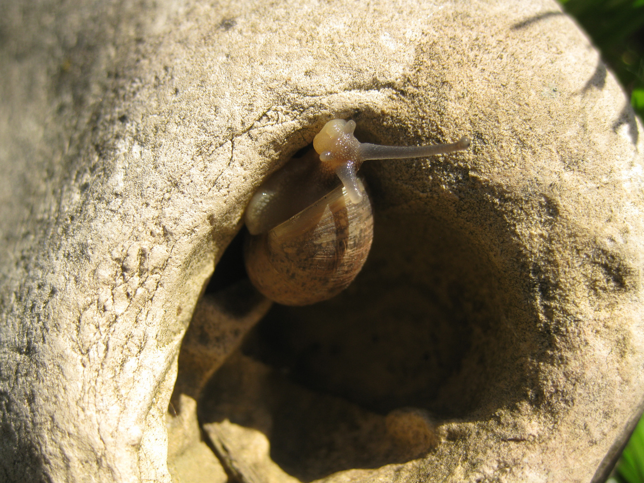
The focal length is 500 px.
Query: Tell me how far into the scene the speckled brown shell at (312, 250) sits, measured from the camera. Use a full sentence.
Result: The speckled brown shell at (312, 250) appears at a camera distance of 3.2 inches.
